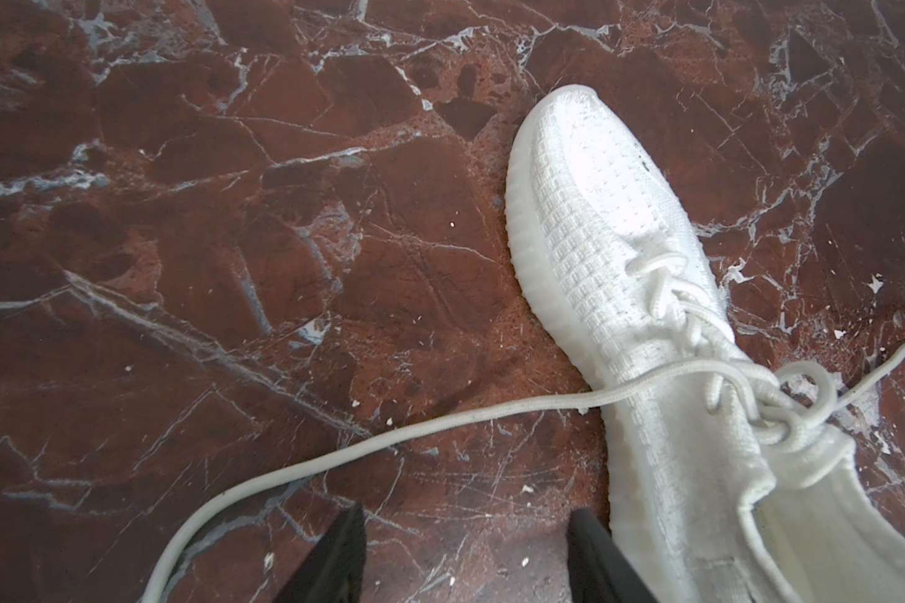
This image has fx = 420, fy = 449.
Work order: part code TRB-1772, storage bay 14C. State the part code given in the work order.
TRB-1772
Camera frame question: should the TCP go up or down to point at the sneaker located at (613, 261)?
up
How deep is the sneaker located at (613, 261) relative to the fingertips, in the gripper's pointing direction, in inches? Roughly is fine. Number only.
4
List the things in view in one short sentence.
A white lace-up shoe, a reddish-brown marbled surface with small pale flecks, and two dark gripper fingertips are in view.
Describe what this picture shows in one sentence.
A white textured shoe with a long loose lace lies on a reddish-brown marbled surface, with two dark gripper tips at the bottom edge.
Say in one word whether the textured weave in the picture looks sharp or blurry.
Sharp
